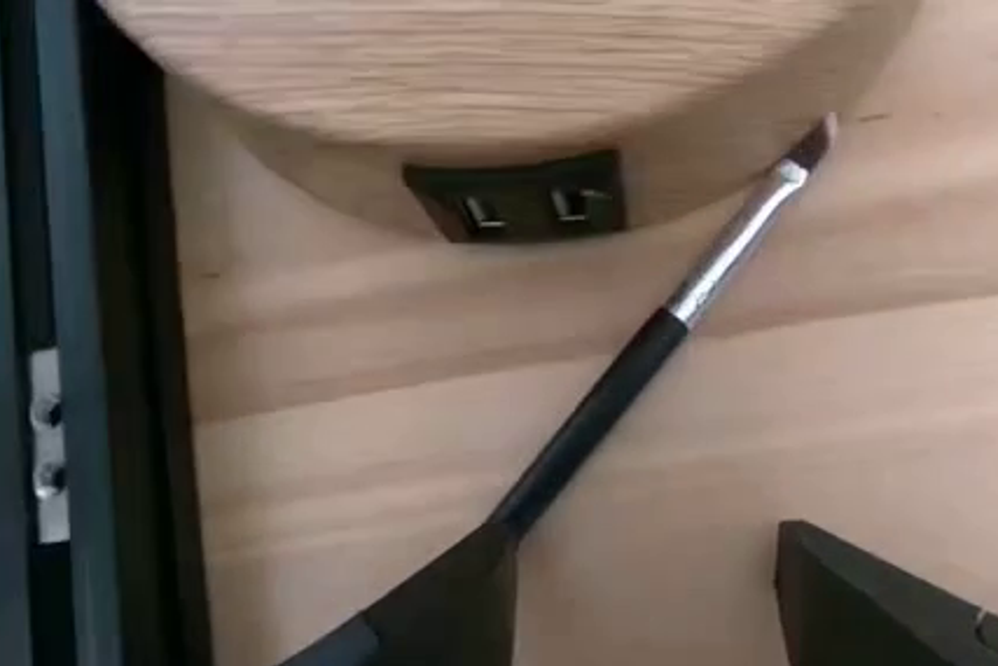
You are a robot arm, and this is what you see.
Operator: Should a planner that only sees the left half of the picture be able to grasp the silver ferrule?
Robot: No.
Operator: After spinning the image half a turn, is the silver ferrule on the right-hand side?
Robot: No.
